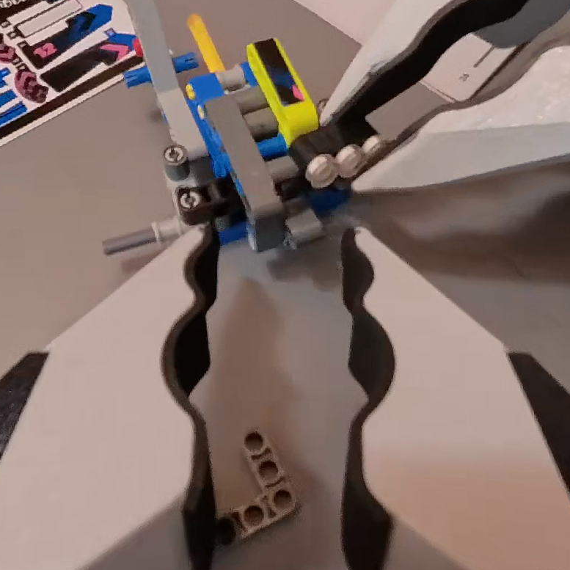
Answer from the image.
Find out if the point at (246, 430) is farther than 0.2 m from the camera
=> nope
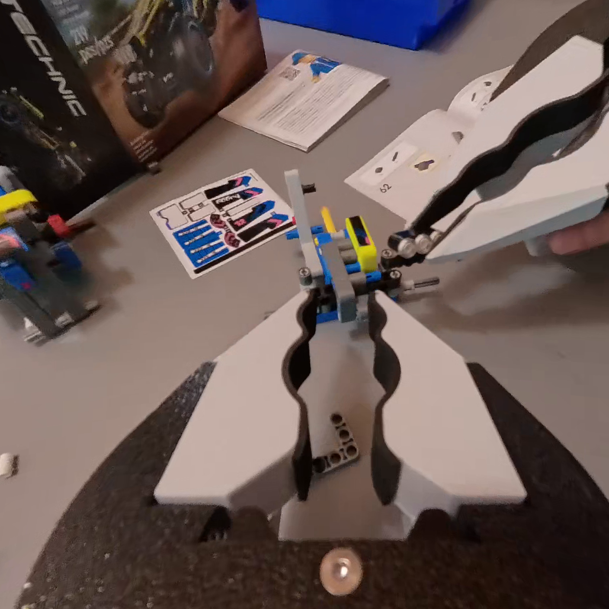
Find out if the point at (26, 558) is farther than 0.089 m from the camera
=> yep
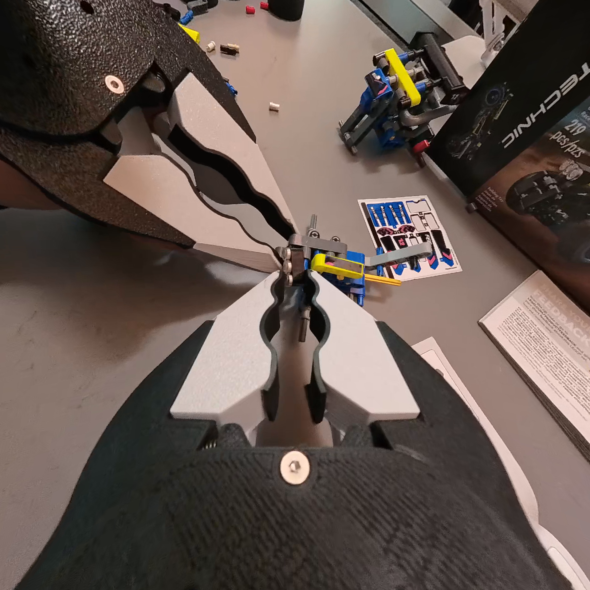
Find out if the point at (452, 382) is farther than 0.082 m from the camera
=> yep
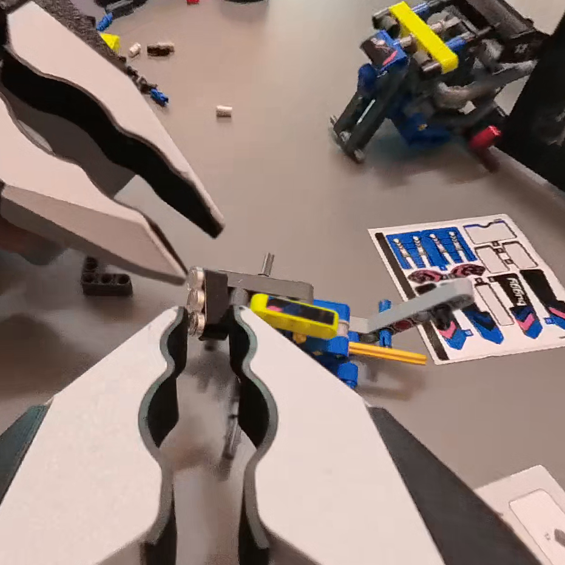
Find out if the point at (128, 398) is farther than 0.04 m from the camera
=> yep
